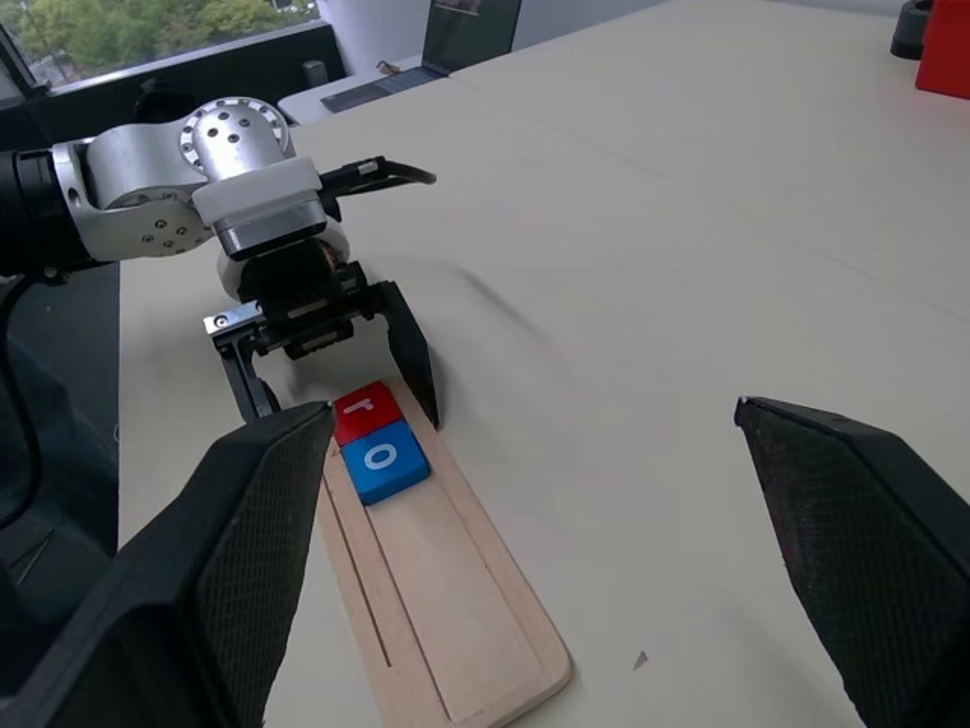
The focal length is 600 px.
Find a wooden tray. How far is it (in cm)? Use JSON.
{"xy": [459, 643], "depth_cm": 20.2}
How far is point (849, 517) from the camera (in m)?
0.073
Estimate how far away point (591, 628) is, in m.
0.198
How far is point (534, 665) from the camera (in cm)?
19.1
